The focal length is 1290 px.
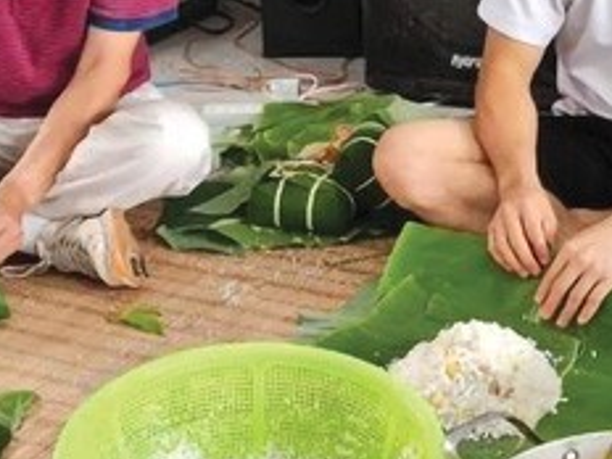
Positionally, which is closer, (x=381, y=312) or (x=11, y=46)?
(x=381, y=312)

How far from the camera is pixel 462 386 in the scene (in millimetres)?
1368

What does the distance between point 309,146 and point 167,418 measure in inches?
38.5

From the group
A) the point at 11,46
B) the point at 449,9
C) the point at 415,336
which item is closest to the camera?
the point at 415,336

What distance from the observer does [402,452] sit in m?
1.17

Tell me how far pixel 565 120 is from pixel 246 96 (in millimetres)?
1122

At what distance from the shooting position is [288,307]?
178 centimetres

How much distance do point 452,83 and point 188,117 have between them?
0.83 meters

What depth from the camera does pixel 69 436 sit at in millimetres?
1144

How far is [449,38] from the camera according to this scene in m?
2.62

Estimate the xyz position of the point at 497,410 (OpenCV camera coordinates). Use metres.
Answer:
(0.20, 0.19, 1.36)

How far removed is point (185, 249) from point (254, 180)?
18 centimetres

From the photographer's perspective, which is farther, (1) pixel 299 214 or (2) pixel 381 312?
(1) pixel 299 214

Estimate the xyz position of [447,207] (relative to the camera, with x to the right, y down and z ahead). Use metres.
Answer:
(0.19, -0.03, 1.76)

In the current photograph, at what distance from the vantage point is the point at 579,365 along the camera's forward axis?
146cm

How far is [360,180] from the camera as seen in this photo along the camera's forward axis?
1.98 m

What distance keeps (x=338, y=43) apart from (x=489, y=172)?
4.38 ft

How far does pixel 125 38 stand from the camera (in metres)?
1.84

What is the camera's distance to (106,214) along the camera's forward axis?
187cm

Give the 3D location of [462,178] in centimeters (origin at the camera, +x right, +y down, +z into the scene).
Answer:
(21, -7, 175)

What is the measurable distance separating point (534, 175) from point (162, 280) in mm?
576

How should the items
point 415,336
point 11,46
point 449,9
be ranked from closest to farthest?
point 415,336
point 11,46
point 449,9

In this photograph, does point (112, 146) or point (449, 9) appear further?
point (449, 9)
